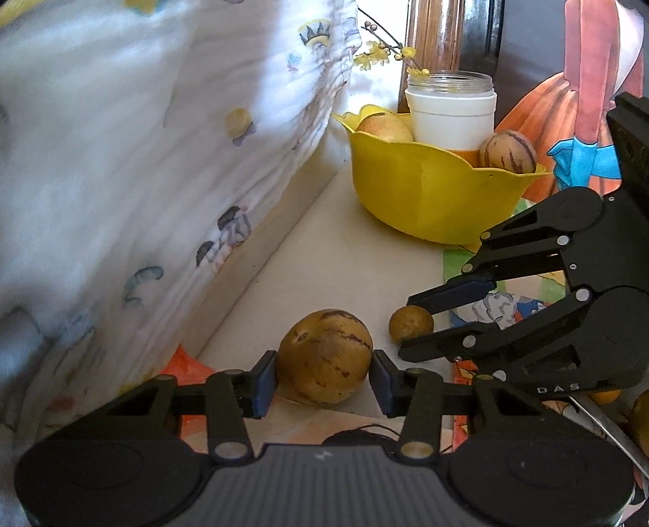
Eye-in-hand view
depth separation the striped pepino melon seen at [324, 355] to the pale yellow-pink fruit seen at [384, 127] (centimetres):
12.8
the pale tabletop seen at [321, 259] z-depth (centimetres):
25.7
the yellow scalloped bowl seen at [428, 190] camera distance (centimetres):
23.6
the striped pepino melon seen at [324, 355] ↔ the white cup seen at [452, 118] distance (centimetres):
21.3
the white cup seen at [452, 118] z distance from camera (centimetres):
22.6
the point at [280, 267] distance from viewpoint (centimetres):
24.3
